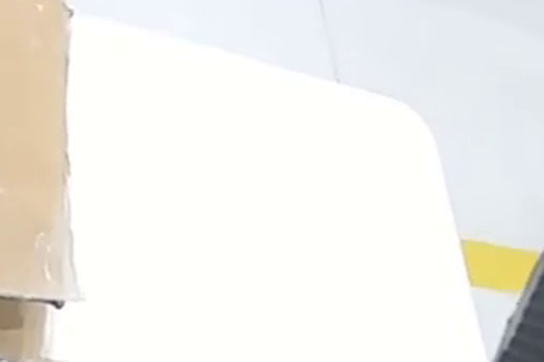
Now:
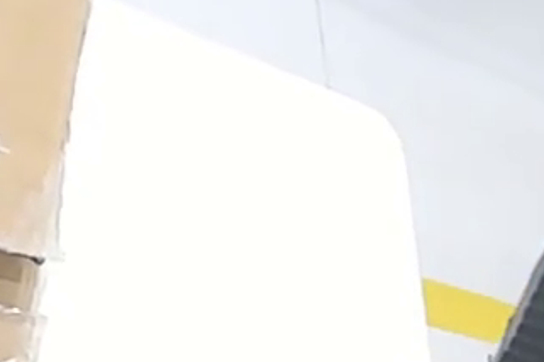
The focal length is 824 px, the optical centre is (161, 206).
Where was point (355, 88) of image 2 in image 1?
[360, 51]
